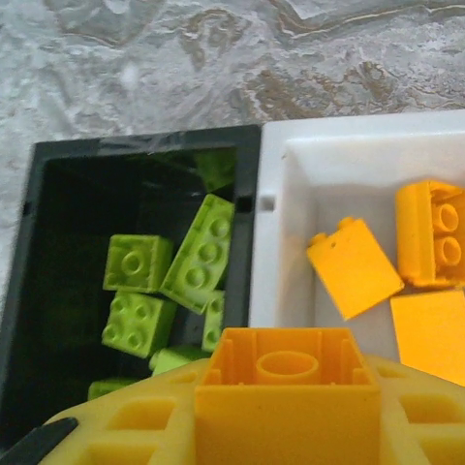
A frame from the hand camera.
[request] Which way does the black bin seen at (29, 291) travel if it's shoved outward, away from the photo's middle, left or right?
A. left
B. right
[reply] A
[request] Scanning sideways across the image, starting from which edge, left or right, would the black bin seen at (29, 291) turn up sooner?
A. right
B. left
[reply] B
